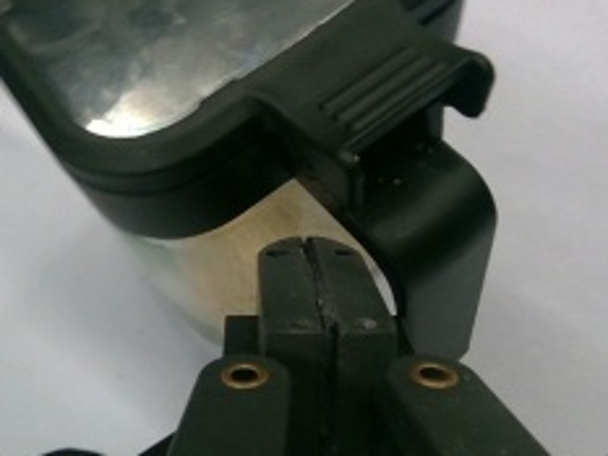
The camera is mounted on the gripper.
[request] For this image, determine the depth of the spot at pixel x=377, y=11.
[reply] 0.078 m
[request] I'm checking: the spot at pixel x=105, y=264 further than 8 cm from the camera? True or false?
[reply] True
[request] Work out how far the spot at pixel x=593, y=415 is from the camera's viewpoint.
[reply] 0.131 m
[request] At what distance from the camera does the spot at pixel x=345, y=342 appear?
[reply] 0.076 m
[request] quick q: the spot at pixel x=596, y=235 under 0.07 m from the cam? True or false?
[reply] False
